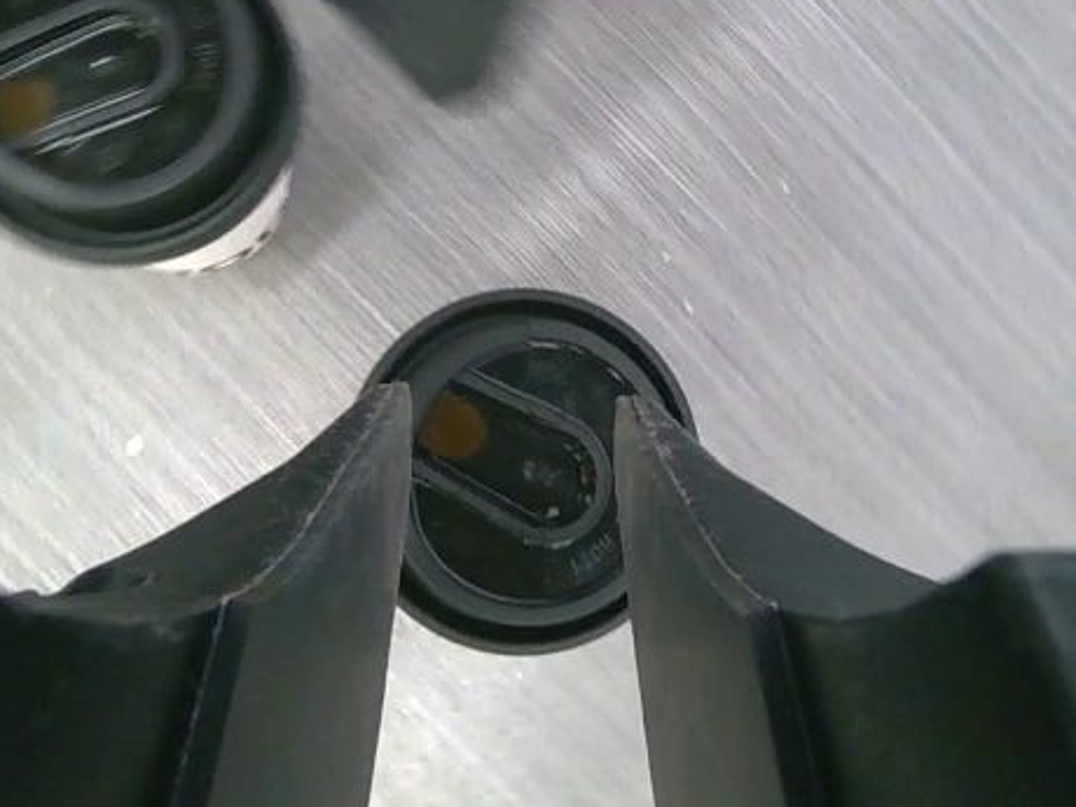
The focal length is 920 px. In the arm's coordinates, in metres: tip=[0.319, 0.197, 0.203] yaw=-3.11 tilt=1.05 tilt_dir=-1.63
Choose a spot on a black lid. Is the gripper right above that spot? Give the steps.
Black lid: pixel (518, 375)
Where the gripper would land: (465, 430)
Gap right in the picture ≈ 0.012 m
Gap up in the picture ≈ 0.013 m
Picture right, in the arm's axes = (cos(yaw), sin(yaw)) = (cos(-3.11), sin(-3.11)) = (-1.000, -0.032)
Picture up, in the arm's axes = (-sin(yaw), cos(yaw)) = (0.032, -1.000)
Move = gap right × picture right + gap up × picture up = 0.012 × (-1.000, -0.032) + 0.013 × (0.032, -1.000) = (-0.012, -0.013) m
New position = tip + move = (0.319, 0.197) + (-0.012, -0.013) = (0.307, 0.184) m
Length of the move = √((-0.012)² + (-0.013)²) = 0.018 m
Lined up (within 0.02 m)? 0.018 < 0.02, so yes
